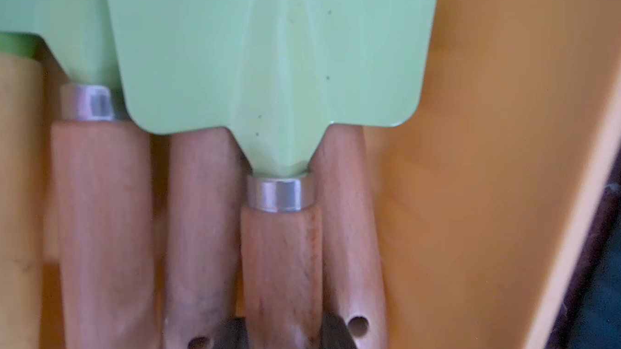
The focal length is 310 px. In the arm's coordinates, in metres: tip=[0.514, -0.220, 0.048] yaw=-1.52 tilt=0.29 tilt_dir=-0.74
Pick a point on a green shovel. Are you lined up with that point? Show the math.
Green shovel: at (275, 74)
Going straight down, the gripper lands at: (284, 333)
Error right in the image ≈ -0.003 m
Error up in the image ≈ 0.073 m
Image right, in the arm's axes = (cos(yaw), sin(yaw)) = (cos(-1.52), sin(-1.52)) = (0.051, -0.999)
Image up, in the arm's axes = (-sin(yaw), cos(yaw)) = (0.999, 0.051)
Move = error right × image right + error up × image up = -0.003 × (0.051, -0.999) + 0.073 × (0.999, 0.051) = (0.073, 0.007) m
New position = tip + move = (0.514, -0.220) + (0.073, 0.007) = (0.587, -0.213) m
Distance to move = √(0.073² + 0.007²) = 0.073 m
Lined up (within 0.02 m)? 0.073 ≥ 0.02, so no
